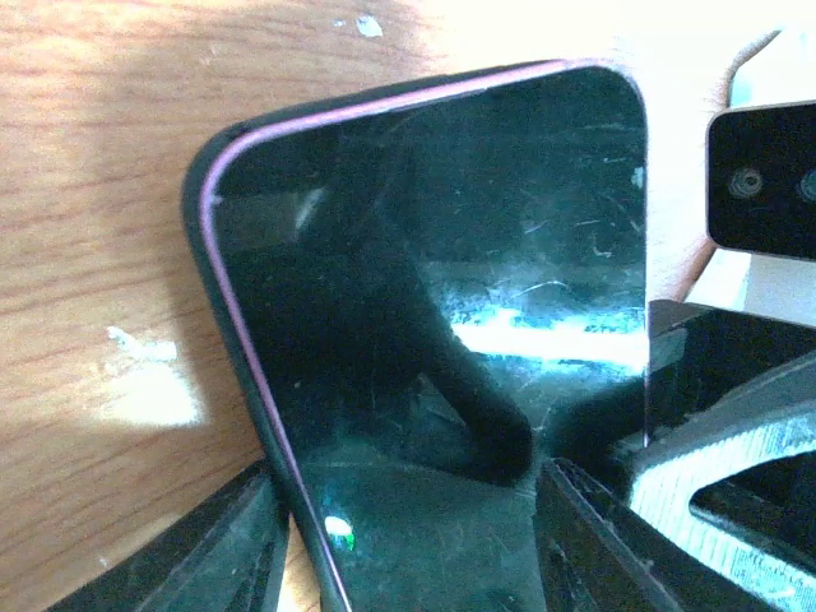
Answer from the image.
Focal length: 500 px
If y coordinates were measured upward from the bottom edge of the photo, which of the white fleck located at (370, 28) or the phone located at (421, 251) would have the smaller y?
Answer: The phone.
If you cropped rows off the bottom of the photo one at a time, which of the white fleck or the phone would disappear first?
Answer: The phone.
